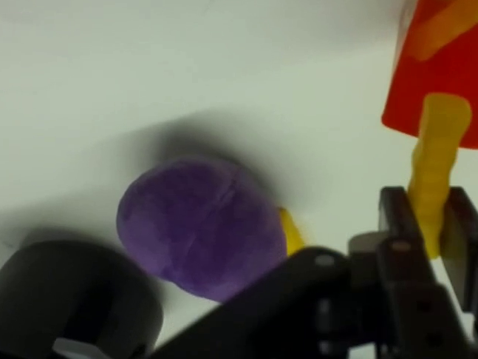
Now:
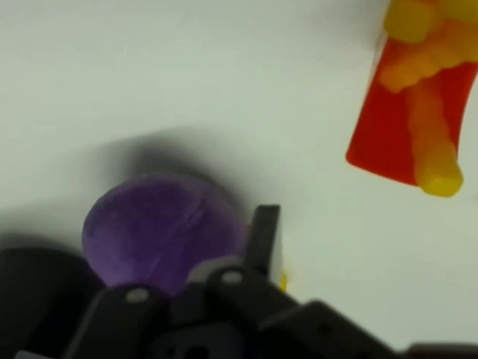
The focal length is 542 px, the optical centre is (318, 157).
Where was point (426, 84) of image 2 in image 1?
[459, 40]
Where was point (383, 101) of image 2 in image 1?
[413, 66]
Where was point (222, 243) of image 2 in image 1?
[255, 222]
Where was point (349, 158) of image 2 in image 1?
[384, 121]
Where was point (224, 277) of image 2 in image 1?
on the gripper
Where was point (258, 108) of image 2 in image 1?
[283, 86]
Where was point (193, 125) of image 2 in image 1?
[220, 107]
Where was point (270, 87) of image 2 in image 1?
[295, 65]
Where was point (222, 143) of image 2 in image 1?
[248, 125]
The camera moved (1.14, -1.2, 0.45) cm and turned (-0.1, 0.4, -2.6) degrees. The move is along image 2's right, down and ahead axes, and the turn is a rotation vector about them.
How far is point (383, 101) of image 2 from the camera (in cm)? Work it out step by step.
Match in image 1: (413, 66)
Lens distortion: small
With the camera's turn undone = (413, 66) rotated by (0.1, -0.4, 2.6) degrees = (413, 69)
Shift in y = 69 - 101 = -32 px
Pixels from centre = 69 - 157 = -88 px
Depth = (focal length · move down - pixels from centre · move ahead) / shift = (542 · (-1.2) - (-88) · 0.45) / (-32) = (-650.4 - (-39.6)) / (-32) = -610.8 / (-32) = 19.1 cm
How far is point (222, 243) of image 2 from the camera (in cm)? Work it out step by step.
Match in image 1: (255, 222)
Lens distortion: small
With the camera's turn undone = (255, 222) rotated by (0.1, -0.4, 2.6) degrees = (248, 218)
Shift in x = 248 - 222 = 26 px
Pixels from centre = 248 - 318 = -70 px
Depth = (focal length · move right - pixels from centre · move ahead) / shift = (542 · 1.14 - (-70) · 0.45) / 26 = (617.88 - (-31.5)) / 26 = 649.38 / 26 = 25.0 cm
